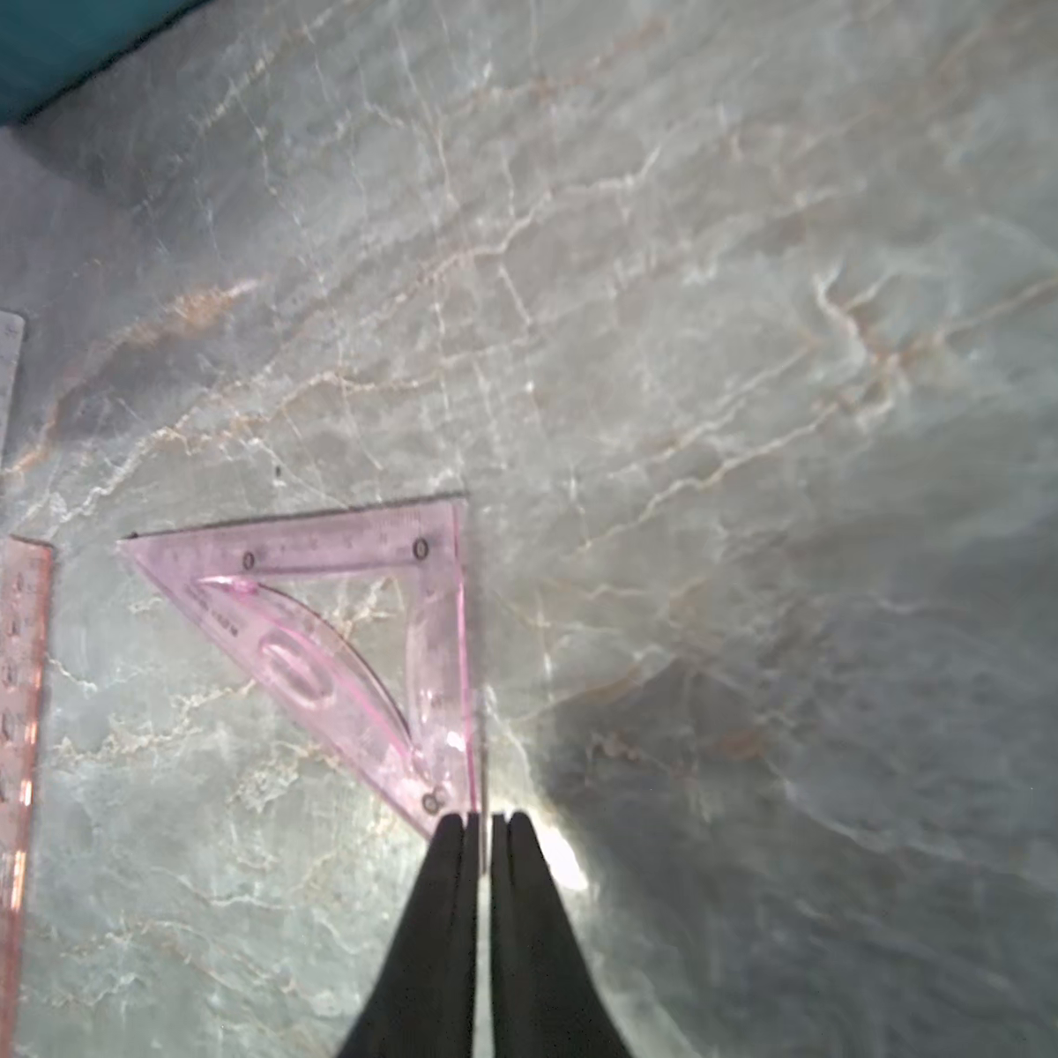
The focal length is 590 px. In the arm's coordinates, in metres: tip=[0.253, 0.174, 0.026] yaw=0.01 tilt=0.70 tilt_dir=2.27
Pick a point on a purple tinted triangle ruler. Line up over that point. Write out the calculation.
Purple tinted triangle ruler: pixel (405, 740)
Where the gripper would land: (525, 811)
Error right in the image ~ -0.028 m
Error up in the image ~ 0.008 m
Image right, in the arm's axes = (cos(yaw), sin(yaw)) = (cos(0.01), sin(0.01)) = (1.000, 0.010)
Image up, in the arm's axes = (-sin(yaw), cos(yaw)) = (-0.010, 1.000)
Move = error right * image right + error up * image up = -0.028 * (1.000, 0.010) + 0.008 * (-0.010, 1.000) = (-0.028, 0.008) m
Target = tip + move = (0.253, 0.174) + (-0.028, 0.008) = (0.225, 0.182) m
Distance to move = sqrt((-0.028)**2 + 0.008**2) = 0.029 m
Already lined up (within 0.02 m)? 0.029 >= 0.02, so no
